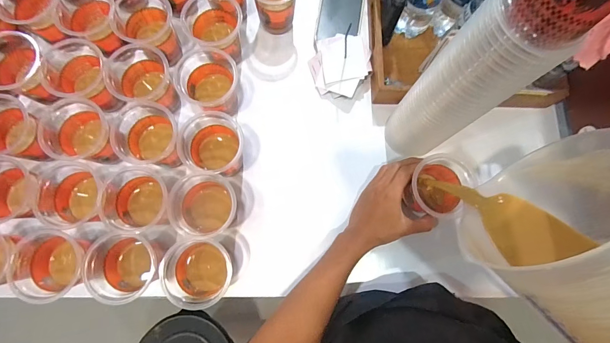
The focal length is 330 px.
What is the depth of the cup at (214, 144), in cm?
51.2
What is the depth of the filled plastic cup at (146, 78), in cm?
52.1
